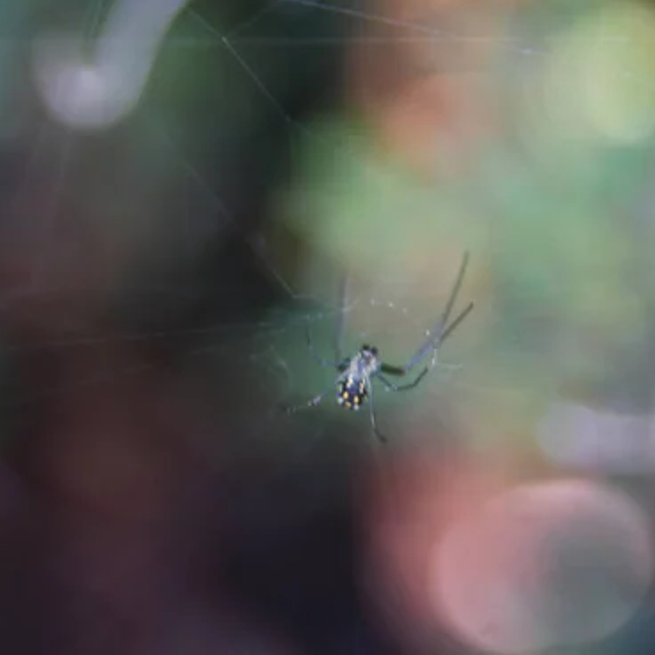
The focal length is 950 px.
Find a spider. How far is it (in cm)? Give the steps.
Pixel: (378, 369)
Edge pixels: (287, 412), (474, 303)
Span in pixels = sqrt((474 - 287)^2 + (412 - 303)^2) = 216 px
Real span: about 2.2 cm
Depth = focal length * real span / span in pixels = 950 * 2.2 / 216 = 9.7 cm
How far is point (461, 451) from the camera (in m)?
0.091
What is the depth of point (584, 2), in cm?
7.7
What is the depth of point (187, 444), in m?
0.094
